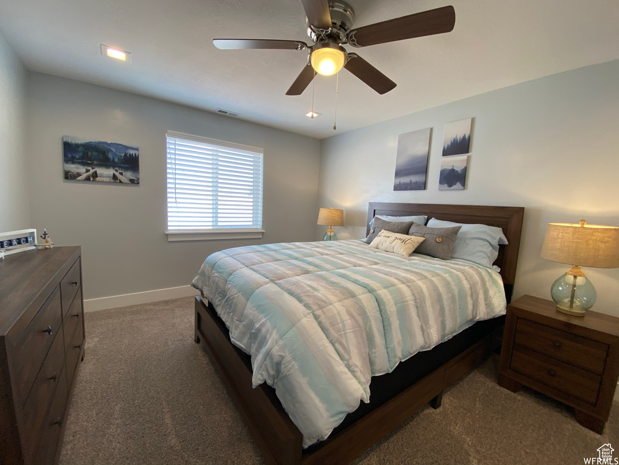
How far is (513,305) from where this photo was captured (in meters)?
1.87

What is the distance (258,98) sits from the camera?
9.09ft

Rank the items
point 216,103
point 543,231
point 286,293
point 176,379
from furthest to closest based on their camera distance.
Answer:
1. point 216,103
2. point 543,231
3. point 176,379
4. point 286,293

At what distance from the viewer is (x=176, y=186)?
125 inches

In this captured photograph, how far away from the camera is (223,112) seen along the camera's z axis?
10.7ft

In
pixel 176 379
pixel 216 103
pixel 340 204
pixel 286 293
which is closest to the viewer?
pixel 286 293

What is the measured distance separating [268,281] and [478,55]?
2.21 metres

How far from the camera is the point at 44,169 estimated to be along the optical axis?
245 centimetres

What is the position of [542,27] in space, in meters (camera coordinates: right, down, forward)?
(1.44, -1.26, 1.54)

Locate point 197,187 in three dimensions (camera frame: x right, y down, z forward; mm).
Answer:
(-1496, -604, 3334)

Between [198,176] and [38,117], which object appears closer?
[38,117]

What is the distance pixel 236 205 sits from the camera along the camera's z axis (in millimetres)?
3689

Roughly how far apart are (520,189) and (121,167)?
13.3 ft

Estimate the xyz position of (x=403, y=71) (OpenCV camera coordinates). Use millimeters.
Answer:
(789, -1354, 2100)

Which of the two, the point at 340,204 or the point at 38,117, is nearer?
the point at 38,117

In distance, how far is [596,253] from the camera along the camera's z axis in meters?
1.54

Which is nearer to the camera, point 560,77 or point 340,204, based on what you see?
point 560,77

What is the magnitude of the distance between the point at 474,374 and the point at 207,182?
3.56m

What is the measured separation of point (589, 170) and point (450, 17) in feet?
5.71

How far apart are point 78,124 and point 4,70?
2.38 feet

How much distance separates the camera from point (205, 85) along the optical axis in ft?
8.23

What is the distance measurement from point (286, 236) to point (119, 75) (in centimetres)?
279

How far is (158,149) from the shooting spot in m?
2.99
